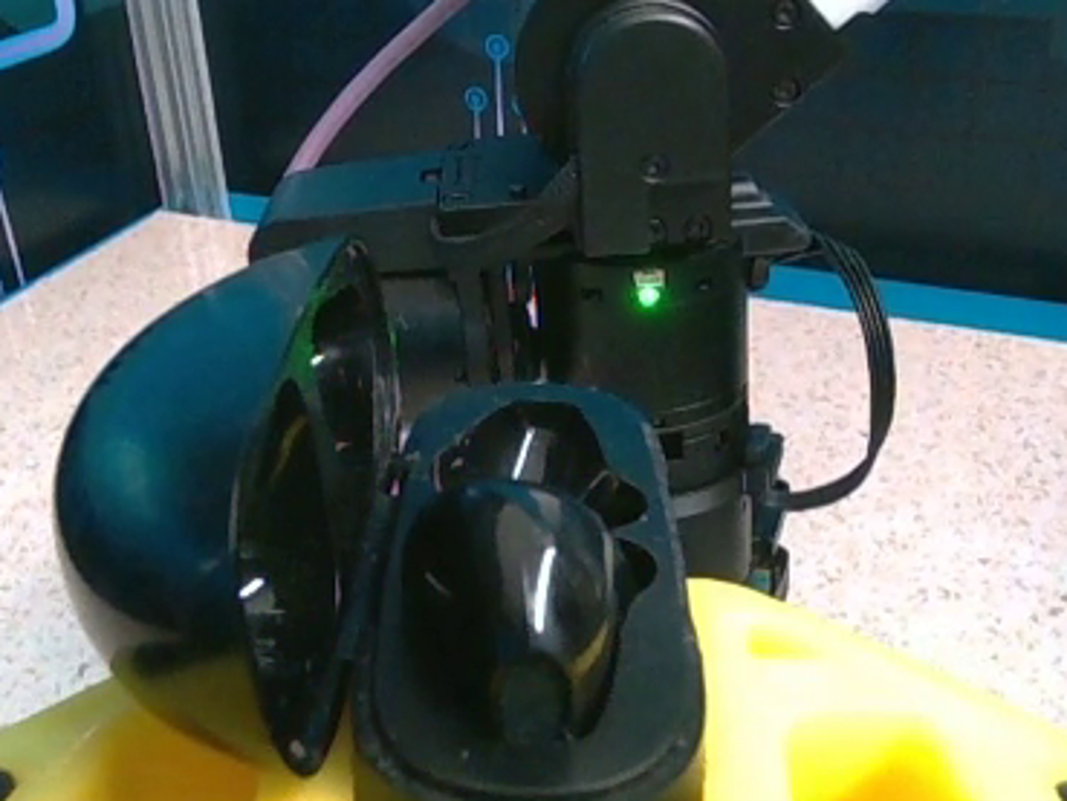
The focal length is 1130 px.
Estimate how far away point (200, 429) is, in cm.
6.2
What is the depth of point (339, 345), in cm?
8.3
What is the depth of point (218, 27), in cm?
86.7
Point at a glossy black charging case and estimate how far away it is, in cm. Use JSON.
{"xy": [279, 553], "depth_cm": 6.2}
